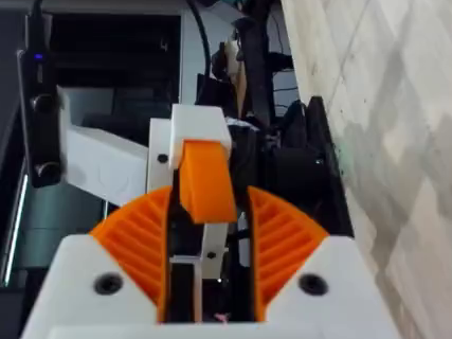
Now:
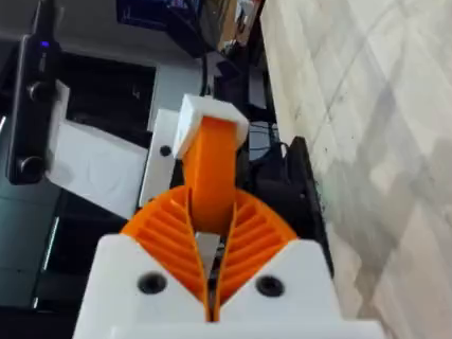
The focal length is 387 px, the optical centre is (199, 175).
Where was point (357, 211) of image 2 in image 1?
[372, 179]
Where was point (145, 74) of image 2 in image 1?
[171, 24]
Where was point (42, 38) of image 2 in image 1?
[35, 51]
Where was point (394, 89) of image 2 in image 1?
[402, 50]
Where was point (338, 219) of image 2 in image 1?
[355, 185]
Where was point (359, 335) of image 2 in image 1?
on the gripper
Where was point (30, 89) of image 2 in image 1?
[33, 102]
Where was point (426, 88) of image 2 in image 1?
[432, 51]
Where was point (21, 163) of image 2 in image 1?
[38, 169]
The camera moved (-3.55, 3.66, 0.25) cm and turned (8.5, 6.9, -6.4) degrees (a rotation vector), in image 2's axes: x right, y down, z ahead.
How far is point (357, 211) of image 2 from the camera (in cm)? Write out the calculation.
Match in image 1: (372, 179)
Lens distortion: small
Without the rotation = (372, 179) rotated by (-8.5, -6.9, 6.4) degrees = (316, 252)
Disparity in x = 316 − 357 = -41 px
Pixels from centre = 316 − 199 = 117 px
Depth = (focal length × move right − pixels from centre × move ahead) / disparity = (387 × (-3.55) − 117 × 0.25) / (-41) = (-1373.85 − 29.25) / (-41) = -1403.1 / (-41) = 34.2 cm
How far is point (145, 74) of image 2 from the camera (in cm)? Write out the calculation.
Match in image 1: (171, 24)
Lens distortion: small
Without the rotation = (171, 24) rotated by (-8.5, -6.9, 6.4) degrees = (139, 81)
Disparity in y = 81 − 74 = 7 px, too small to triangulate
Depth by eye ≈ 236.3 cm
